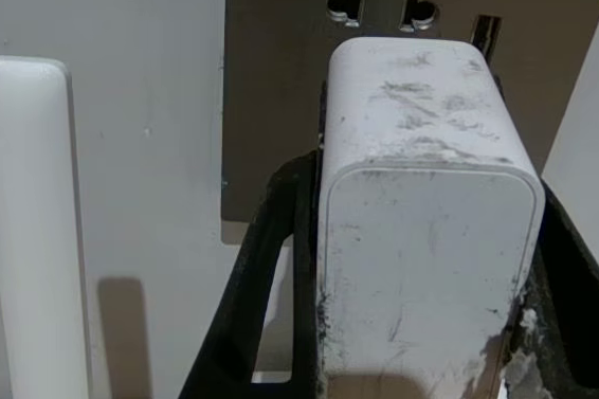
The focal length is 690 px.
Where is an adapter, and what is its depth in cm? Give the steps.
Location: (425, 241)
Endpoints: (316, 264), (529, 271)
Size in pixels = √((529 − 316)² + (271 − 264)²) = 213 px
Real size ≈ 3.0 cm
Depth = focal length × real size / size in pixels = 690 × 3.0 / 213 = 9.7 cm
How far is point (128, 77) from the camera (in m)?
0.173
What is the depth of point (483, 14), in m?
0.155
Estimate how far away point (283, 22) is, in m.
0.154
